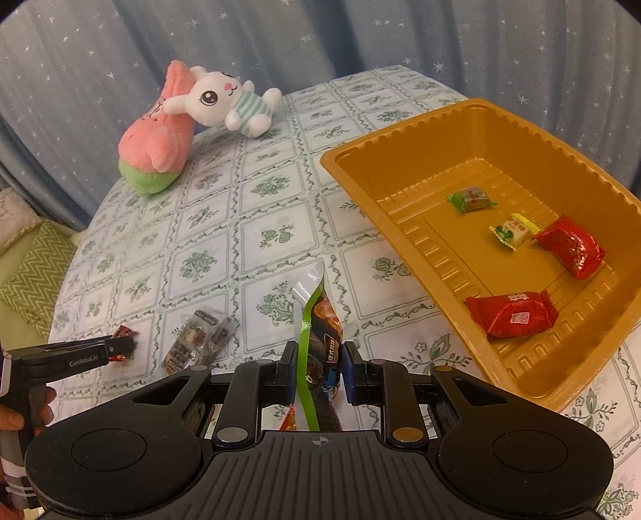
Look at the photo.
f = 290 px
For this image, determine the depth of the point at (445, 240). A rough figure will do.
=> 248 millimetres.
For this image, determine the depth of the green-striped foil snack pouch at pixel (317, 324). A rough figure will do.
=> 133 millimetres.
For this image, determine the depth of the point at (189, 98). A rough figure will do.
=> 395 millimetres.
